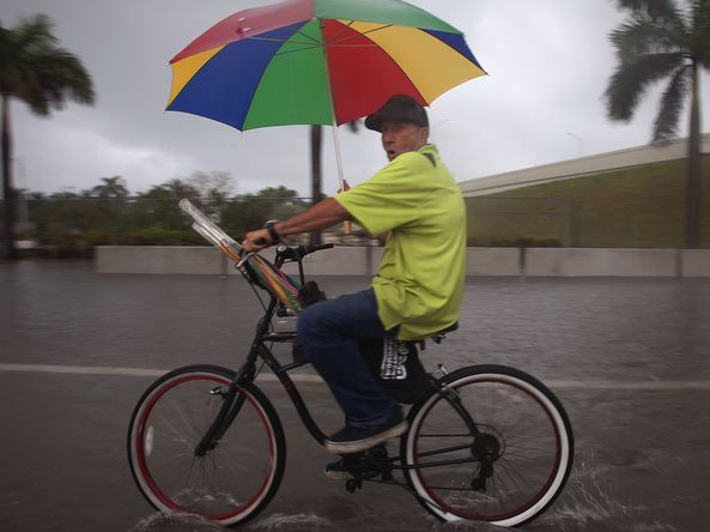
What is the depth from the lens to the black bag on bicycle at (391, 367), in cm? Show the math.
Edge pixels: (381, 338), (415, 403)
Physical size parallel to the image plane: about 32.6 cm
Apparent size = sqrt((415 - 381)^2 + (403 - 338)^2) = 73 px
Focal length: about 630 px
Distance from the camera = focal length * physical size / apparent size = 630 * 32.6 / 73 = 281.3 cm
